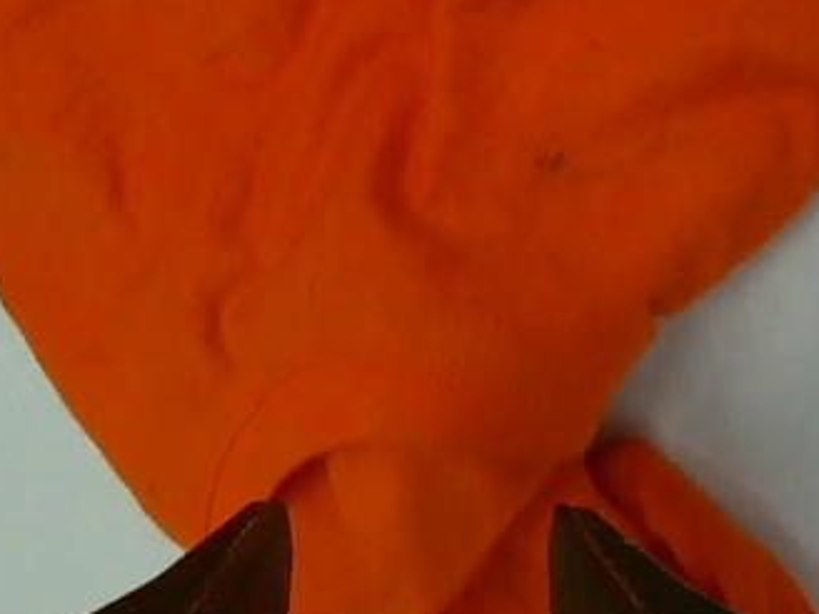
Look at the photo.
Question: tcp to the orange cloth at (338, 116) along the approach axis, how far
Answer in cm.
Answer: approx. 8.3 centimetres

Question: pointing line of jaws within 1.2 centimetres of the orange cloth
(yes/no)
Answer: no

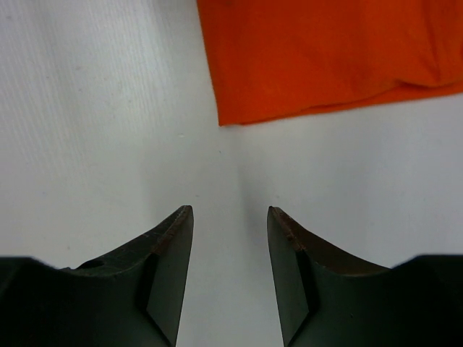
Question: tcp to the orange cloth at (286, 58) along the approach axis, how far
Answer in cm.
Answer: approx. 12.6 centimetres

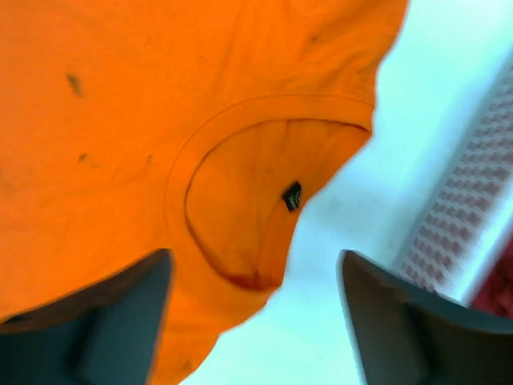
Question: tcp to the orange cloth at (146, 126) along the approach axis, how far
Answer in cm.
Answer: approx. 11.5 centimetres

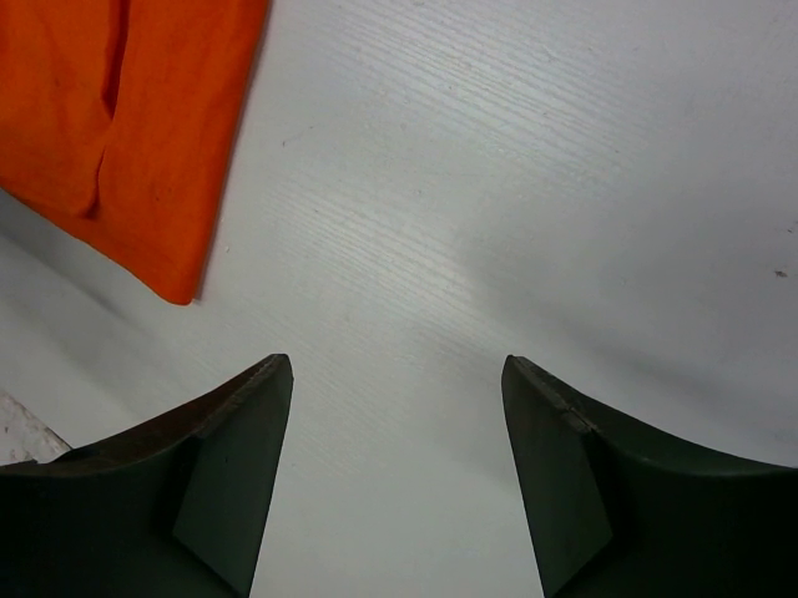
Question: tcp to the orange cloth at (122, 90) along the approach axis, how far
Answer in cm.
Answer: approx. 17.8 centimetres

